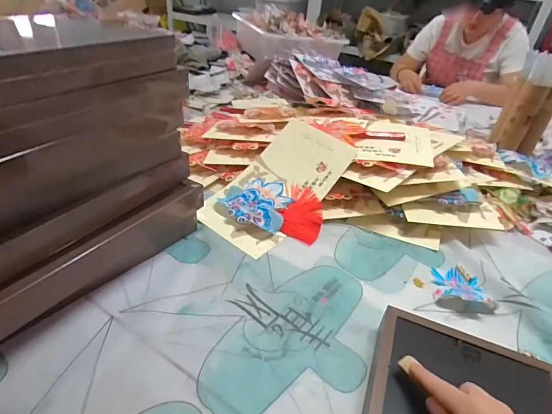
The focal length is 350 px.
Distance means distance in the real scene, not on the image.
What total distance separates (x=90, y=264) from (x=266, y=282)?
0.797 ft

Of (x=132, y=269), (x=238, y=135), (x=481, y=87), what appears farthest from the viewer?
(x=481, y=87)

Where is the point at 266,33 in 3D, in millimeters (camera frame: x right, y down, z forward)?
(-42, -761, 1530)

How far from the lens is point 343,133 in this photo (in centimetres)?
75.4

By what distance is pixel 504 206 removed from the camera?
2.442ft

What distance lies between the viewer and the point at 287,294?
20.54 inches

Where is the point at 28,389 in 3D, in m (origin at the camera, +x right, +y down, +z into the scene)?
(-0.265, 0.195, 0.374)

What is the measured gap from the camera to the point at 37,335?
0.427 meters

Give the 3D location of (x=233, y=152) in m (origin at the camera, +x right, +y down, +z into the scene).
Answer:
(-0.096, -0.124, 0.792)

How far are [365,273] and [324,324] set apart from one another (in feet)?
0.432

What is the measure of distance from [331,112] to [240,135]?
276mm

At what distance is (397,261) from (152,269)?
1.337 feet

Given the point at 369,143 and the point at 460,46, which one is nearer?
the point at 369,143

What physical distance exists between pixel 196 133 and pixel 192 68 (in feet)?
1.899

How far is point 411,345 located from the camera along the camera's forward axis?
1.351ft

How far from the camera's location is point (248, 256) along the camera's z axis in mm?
582

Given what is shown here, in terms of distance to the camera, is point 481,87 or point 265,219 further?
point 481,87

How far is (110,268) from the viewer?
490 millimetres

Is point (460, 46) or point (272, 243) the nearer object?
point (272, 243)

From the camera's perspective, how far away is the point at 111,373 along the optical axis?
0.396 meters

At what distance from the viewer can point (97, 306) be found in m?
0.474

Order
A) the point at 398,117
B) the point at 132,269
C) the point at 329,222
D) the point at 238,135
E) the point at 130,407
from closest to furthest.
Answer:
1. the point at 130,407
2. the point at 132,269
3. the point at 329,222
4. the point at 238,135
5. the point at 398,117

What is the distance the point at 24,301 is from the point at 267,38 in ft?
4.786
